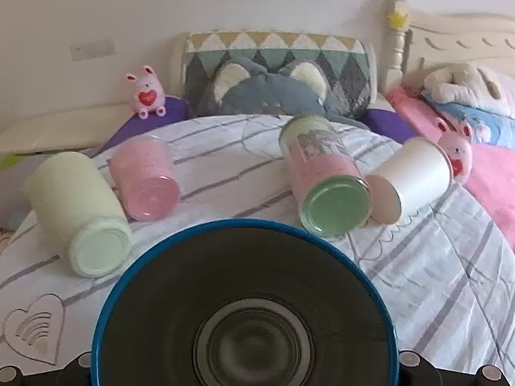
To help someone find the pink cup seen at (142, 168), should I tell them to look right of the white paper cup seen at (416, 174) in the image? Answer: No.
If this image were projected onto a thin translucent screen, which side of the white paper cup seen at (416, 174) would the pink cup seen at (142, 168) seem to be on, left or right, to someone standing beside the projector? Answer: Left.
